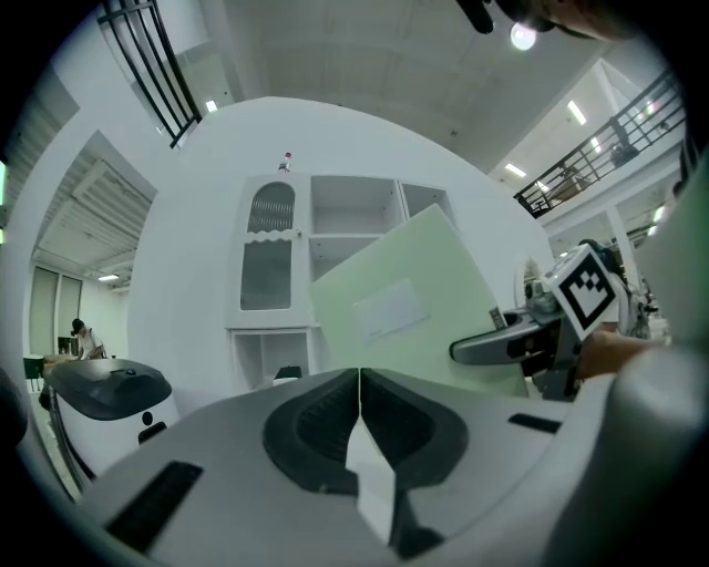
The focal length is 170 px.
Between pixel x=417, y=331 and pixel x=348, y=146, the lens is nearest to pixel x=417, y=331.
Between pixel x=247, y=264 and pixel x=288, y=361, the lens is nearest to pixel x=247, y=264.
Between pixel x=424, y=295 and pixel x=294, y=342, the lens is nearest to pixel x=424, y=295.
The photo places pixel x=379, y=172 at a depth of 100.9 cm.
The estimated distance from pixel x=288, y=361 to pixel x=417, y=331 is 67.9 cm.
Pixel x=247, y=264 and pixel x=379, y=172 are 100.2 cm apart.
